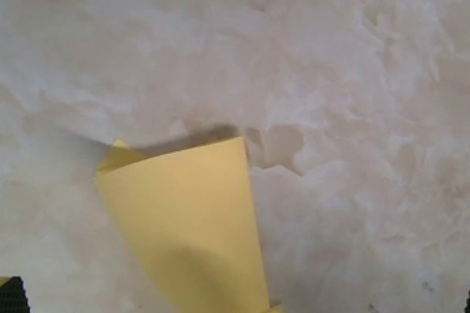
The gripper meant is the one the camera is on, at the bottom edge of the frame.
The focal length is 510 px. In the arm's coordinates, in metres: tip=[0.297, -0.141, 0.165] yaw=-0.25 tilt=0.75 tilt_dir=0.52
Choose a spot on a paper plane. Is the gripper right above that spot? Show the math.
Paper plane: at (193, 232)
Going straight down, the gripper lands at: (48, 208)
Offset right in the picture ~ 0.067 m
Offset up in the picture ~ -0.015 m
Picture right, in the arm's axes = (cos(yaw), sin(yaw)) = (cos(-0.25), sin(-0.25)) = (0.969, -0.247)
Picture up, in the arm's axes = (-sin(yaw), cos(yaw)) = (0.247, 0.969)
Move = offset right * picture right + offset up * picture up = 0.067 * (0.969, -0.247) + (-0.015) * (0.247, 0.969) = (0.061, -0.031) m
Goal = tip + move = (0.297, -0.141) + (0.061, -0.031) = (0.358, -0.172) m
Length of the move = sqrt(0.061**2 + (-0.031)**2) = 0.068 m
Lined up (within 0.02 m)? 0.068 >= 0.02, so no
